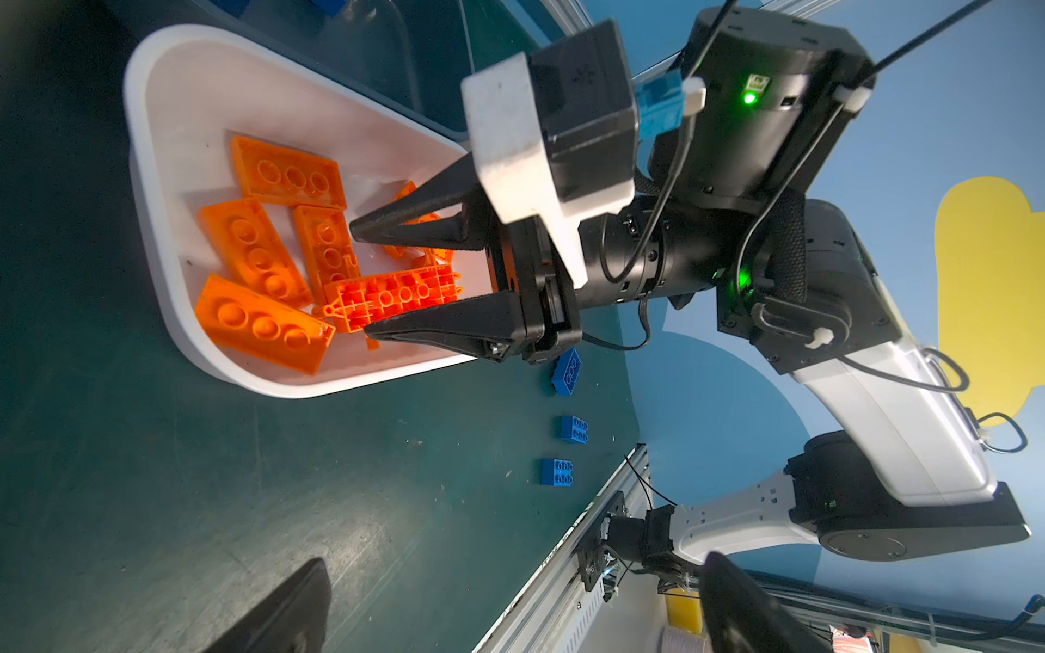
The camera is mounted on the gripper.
the orange brick near 288,178 physical width: 38 millimetres
which nearer the orange plate near 248,322 vs the orange brick near 288,178: The orange plate
